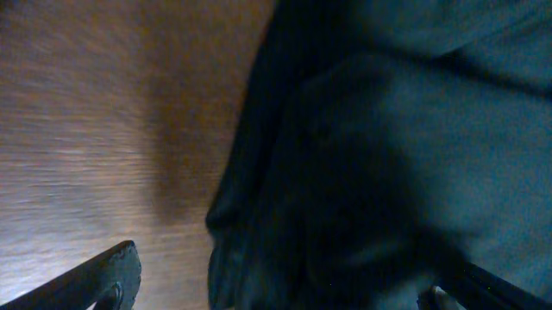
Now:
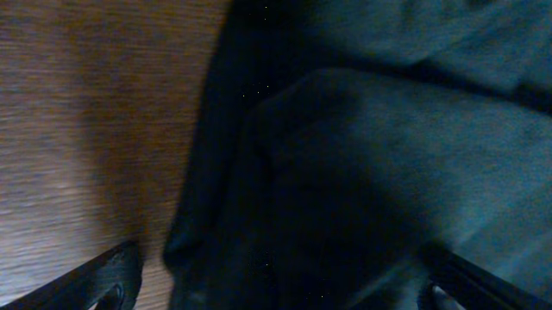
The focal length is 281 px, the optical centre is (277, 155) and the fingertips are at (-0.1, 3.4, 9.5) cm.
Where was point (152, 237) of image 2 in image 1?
[198, 203]
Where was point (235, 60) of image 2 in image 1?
[280, 49]
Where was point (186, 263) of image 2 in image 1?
[226, 226]
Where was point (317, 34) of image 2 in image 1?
[359, 23]
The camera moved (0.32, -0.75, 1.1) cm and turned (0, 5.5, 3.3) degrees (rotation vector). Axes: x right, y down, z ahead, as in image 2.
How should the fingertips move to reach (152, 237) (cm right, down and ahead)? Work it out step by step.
In image 1: (198, 203)
Lens distortion: small
With the camera's turn undone = (198, 203) rotated by (0, -5.5, -3.3) degrees = (171, 210)
Parallax in y = 210 - 237 = -27 px
Pixels from centre = 210 - 155 = 55 px
Depth = (focal length * move down - pixels from centre * move ahead) / parallax = (281 * (-0.75) - 55 * 1.1) / (-27) = (-210.75 - 60.5) / (-27) = -271.25 / (-27) = 10.0 cm
Right of the camera = (x - centre x) * depth / focal length = (152 - 277) * 10.0 / 281 = -4.4 cm
Down from the camera = (y - centre y) * depth / focal length = (237 - 155) * 10.0 / 281 = 2.9 cm
Offset = (right, down, depth) - fingertips = (-4.4, 2.9, 10.0) - (-0.1, 3.4, 9.5) = (-4.3, -0.5, 0.5) cm
Between the fingers? maybe
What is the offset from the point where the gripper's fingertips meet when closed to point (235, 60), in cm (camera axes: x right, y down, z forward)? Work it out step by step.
In image 1: (280, 49)
Lens distortion: small
With the camera's turn undone = (280, 49) rotated by (0, -5.5, -3.3) degrees = (247, 49)
Parallax in x = 247 - 235 = 12 px
Pixels from centre = 247 - 277 = -30 px
Depth = (focal length * move right - pixels from centre * move ahead) / parallax = (281 * 0.32 - (-30) * 1.1) / 12 = (89.92 - (-33)) / 12 = 122.92 / 12 = 10.2 cm
Right of the camera = (x - centre x) * depth / focal length = (235 - 277) * 10.2 / 281 = -1.5 cm
Down from the camera = (y - centre y) * depth / focal length = (60 - 155) * 10.2 / 281 = -3.4 cm
Offset = (right, down, depth) - fingertips = (-1.5, -3.4, 10.2) - (-0.1, 3.4, 9.5) = (-1.4, -6.8, 0.7) cm
Between the fingers? no
